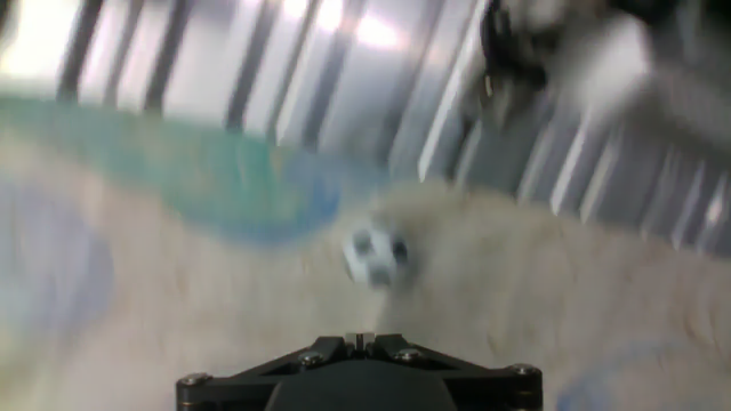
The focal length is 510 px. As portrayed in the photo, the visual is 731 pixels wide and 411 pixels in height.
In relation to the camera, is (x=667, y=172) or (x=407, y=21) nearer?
(x=407, y=21)

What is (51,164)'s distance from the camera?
25.0 cm

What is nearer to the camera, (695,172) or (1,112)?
(1,112)

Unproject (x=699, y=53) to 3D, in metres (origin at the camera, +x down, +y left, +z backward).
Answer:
(-0.082, -0.185, -0.288)

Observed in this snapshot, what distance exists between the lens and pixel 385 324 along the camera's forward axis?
0.281 m

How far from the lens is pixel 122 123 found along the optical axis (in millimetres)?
252

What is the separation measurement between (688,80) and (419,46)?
0.155m

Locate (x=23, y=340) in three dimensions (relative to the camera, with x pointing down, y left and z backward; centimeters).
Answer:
(7.0, 17.2, -25.7)

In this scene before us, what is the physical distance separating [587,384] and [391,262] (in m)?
0.139

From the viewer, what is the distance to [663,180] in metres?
0.296

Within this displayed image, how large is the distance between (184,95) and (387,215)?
0.120m

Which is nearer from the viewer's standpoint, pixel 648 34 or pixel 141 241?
pixel 141 241

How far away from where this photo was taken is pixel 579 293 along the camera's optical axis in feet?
0.967

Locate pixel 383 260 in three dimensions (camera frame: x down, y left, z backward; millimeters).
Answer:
(33, -8, -278)

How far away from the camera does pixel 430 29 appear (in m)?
0.270

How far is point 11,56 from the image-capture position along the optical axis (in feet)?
0.804

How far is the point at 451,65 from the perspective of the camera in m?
0.273

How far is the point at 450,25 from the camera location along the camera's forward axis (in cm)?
27.1

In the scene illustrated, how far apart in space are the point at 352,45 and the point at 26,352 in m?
0.225

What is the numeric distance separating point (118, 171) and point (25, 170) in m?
0.042

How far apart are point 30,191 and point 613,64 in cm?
30.8
